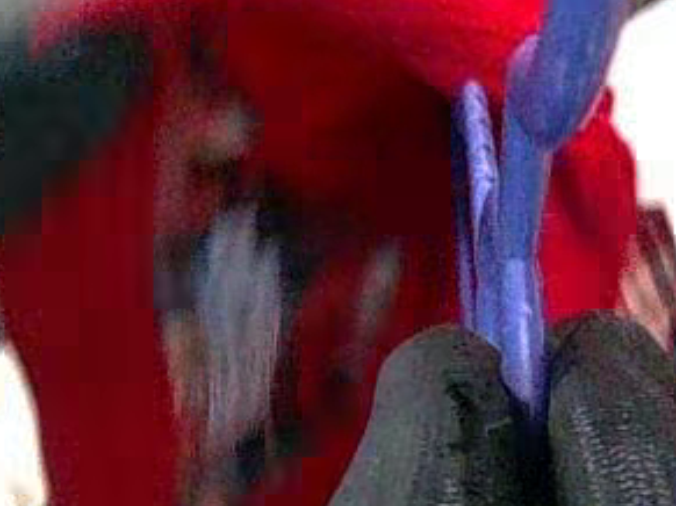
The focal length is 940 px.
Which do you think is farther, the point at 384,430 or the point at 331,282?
the point at 331,282

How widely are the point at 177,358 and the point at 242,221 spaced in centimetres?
3.4

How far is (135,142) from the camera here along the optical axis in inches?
7.57

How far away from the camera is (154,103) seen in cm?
19.1

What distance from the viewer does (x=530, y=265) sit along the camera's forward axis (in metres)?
0.089

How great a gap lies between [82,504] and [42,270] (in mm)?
52

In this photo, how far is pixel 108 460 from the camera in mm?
208

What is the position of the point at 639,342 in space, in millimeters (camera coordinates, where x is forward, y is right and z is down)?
(82, 27, 8)

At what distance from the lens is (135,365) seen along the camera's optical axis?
209mm

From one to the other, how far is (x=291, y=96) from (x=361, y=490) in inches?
5.70

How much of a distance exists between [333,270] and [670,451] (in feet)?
0.529

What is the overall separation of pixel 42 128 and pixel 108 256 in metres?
0.033

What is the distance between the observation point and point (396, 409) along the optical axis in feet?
0.248

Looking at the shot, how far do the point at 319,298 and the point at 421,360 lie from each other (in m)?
0.144

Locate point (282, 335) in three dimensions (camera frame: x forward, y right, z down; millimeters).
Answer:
(224, -12, 20)

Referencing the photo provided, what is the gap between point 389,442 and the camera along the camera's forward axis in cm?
7.2

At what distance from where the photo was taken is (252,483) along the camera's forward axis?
8.92 inches

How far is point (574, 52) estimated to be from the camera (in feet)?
0.227

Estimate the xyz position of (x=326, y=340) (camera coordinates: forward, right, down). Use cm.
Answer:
(22.8, -0.2, 2.1)
